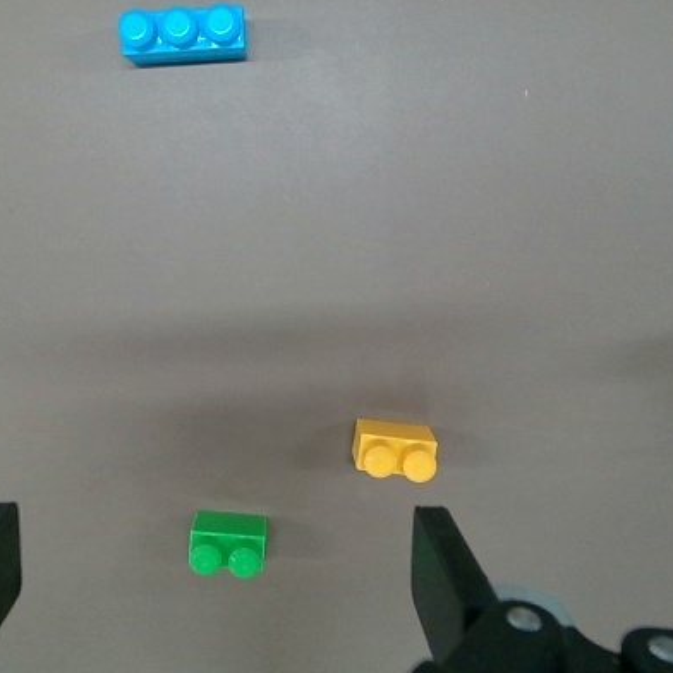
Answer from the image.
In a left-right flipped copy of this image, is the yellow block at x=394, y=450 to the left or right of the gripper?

left

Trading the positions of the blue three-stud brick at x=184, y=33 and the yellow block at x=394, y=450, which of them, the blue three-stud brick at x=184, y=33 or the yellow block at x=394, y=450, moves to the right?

the blue three-stud brick

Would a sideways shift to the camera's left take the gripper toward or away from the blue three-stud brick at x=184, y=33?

toward

